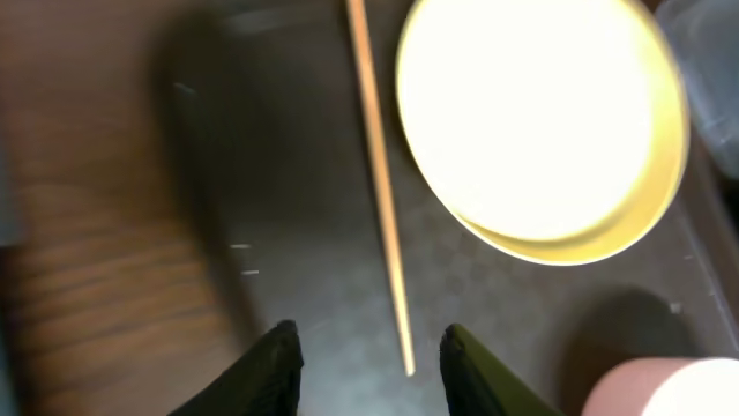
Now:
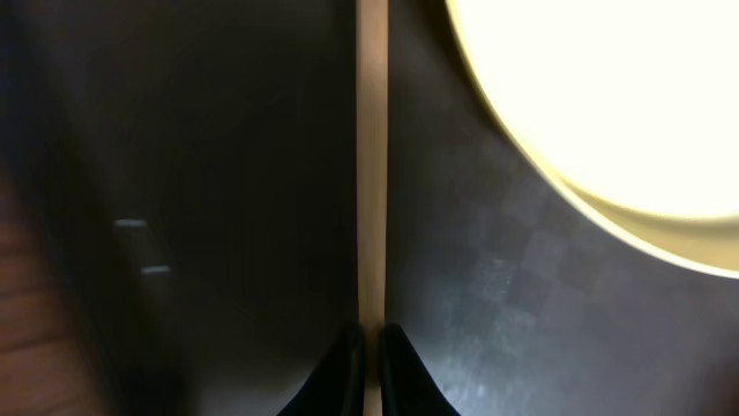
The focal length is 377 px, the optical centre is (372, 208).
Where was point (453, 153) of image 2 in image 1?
[410, 210]
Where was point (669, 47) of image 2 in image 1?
[517, 158]
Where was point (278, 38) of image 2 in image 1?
[318, 149]
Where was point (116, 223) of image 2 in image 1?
[226, 246]
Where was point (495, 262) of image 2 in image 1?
[433, 269]
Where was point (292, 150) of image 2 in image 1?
[325, 207]
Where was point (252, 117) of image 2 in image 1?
[304, 189]
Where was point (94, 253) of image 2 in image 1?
[213, 263]
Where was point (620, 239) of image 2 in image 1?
[499, 257]
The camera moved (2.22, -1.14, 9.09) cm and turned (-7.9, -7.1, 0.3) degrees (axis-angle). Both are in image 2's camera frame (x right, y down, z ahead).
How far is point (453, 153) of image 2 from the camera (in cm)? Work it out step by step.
Same point in image 1: (410, 210)
Lens distortion: small
Without the rotation = (410, 210) rotated by (7.9, 7.1, -0.3) degrees = (459, 157)
Parallax in x = 459 - 453 = 6 px, too small to triangulate
Depth by eye ≈ 11.0 cm
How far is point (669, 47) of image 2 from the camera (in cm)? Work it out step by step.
Same point in image 1: (517, 158)
Lens distortion: small
Without the rotation = (517, 158) rotated by (7.9, 7.1, -0.3) degrees = (579, 98)
Parallax in x = 579 - 669 = -90 px
Pixels from centre = 579 - 372 = 207 px
Depth = (focal length * move right - pixels from centre * move ahead) / parallax = (377 * 2.22 - 207 * 9.09) / (-90) = (836.94 - 1881.63) / (-90) = -1044.69 / (-90) = 11.6 cm
